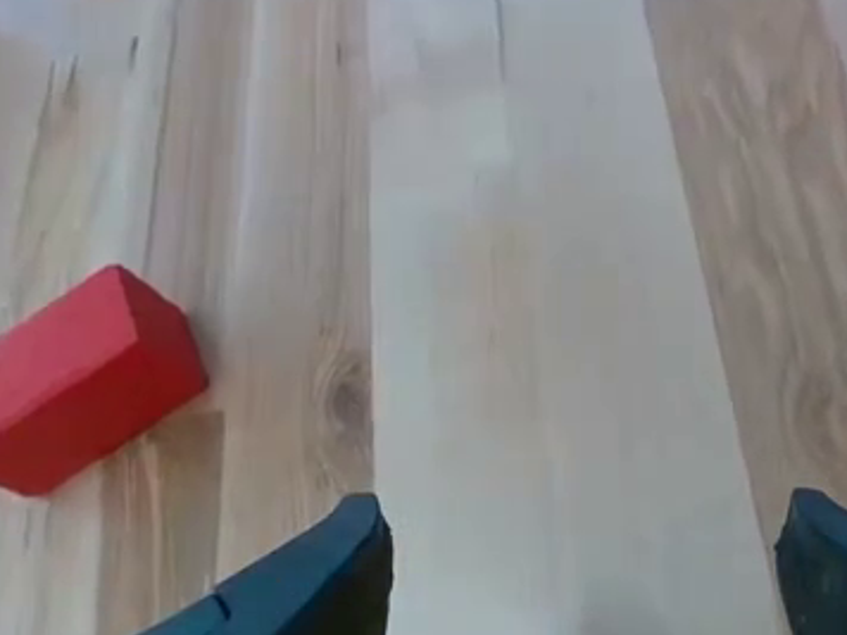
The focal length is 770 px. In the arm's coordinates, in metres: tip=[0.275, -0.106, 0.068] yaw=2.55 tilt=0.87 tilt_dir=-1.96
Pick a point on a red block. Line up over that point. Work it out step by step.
Red block: at (58, 393)
Where the gripper would land: (631, 627)
Error right in the image: about -0.136 m
Error up in the image: about 0.058 m
Image right, in the arm's axes = (cos(yaw), sin(yaw)) = (cos(2.55), sin(2.55)) = (-0.830, 0.558)
Image up, in the arm's axes = (-sin(yaw), cos(yaw)) = (-0.558, -0.830)
Move = error right * image right + error up * image up = -0.136 * (-0.830, 0.558) + 0.058 * (-0.558, -0.830) = (0.081, -0.124) m
Goal = tip + move = (0.275, -0.106) + (0.081, -0.124) = (0.356, -0.230) m
Length of the move = sqrt(0.081^2 + (-0.124)^2) = 0.148 m
Lined up to begin with (within 0.02 m)? 0.148 >= 0.02, so no
